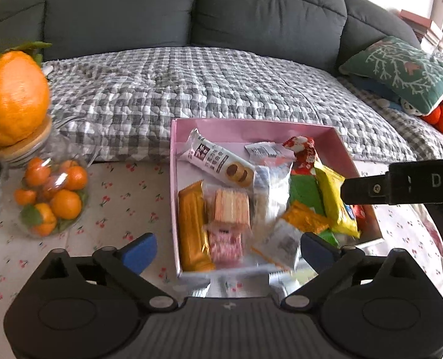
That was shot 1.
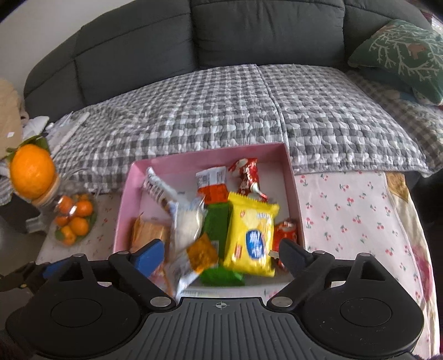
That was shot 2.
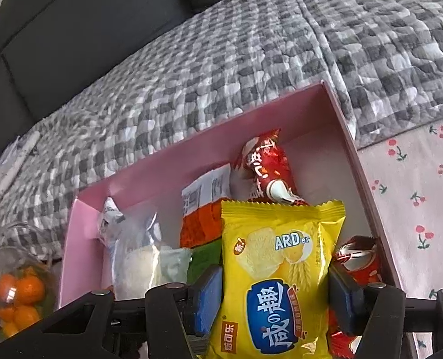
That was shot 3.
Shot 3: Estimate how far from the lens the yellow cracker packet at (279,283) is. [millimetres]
130

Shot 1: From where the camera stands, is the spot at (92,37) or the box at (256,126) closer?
box at (256,126)

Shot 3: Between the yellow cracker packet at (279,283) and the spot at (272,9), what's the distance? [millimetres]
453

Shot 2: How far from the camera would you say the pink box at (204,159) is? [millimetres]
324

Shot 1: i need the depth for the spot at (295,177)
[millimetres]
270

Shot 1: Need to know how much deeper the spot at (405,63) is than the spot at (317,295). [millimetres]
449

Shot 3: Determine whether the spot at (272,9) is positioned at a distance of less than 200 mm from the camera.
Nope.

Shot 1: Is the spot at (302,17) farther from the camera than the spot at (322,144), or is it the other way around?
spot at (302,17)

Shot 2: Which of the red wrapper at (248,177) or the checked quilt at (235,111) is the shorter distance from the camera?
red wrapper

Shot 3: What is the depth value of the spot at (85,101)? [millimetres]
713

